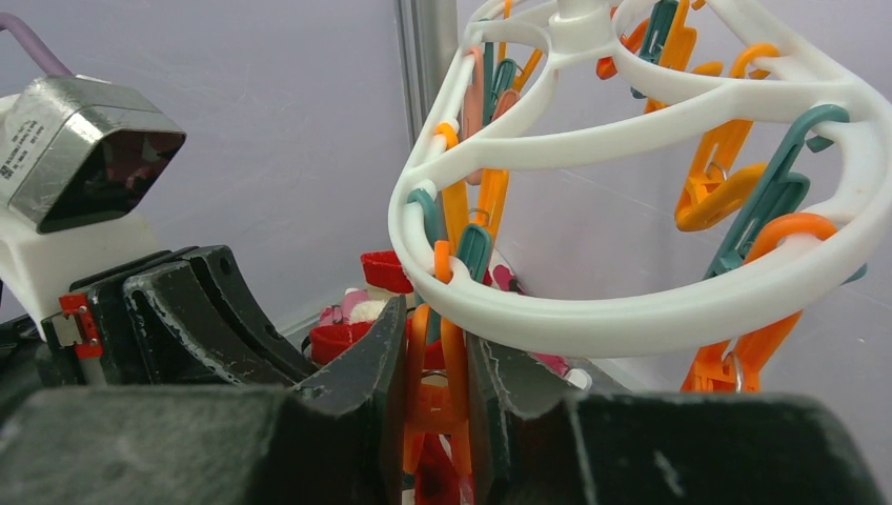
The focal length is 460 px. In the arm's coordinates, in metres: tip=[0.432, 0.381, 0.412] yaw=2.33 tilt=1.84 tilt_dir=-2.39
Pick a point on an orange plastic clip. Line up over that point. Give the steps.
Orange plastic clip: at (434, 402)
Spot straight below the gripper: (438, 305)
Offset right in the picture ≈ -0.001 m
Offset up in the picture ≈ -0.035 m
Picture right, in the arm's axes = (cos(yaw), sin(yaw)) = (cos(2.33), sin(2.33)) = (-0.688, 0.725)
Picture up, in the arm's axes = (-sin(yaw), cos(yaw)) = (-0.725, -0.688)
Move = offset right × picture right + offset up × picture up = -0.001 × (-0.688, 0.725) + (-0.035) × (-0.725, -0.688) = (0.026, 0.023) m
Goal = tip + move = (0.432, 0.381) + (0.026, 0.023) = (0.458, 0.404) m
Length of the move = √(0.026² + 0.023²) = 0.035 m
Lined up before the move (within 0.02 m)? 0.035 ≥ 0.02, so no
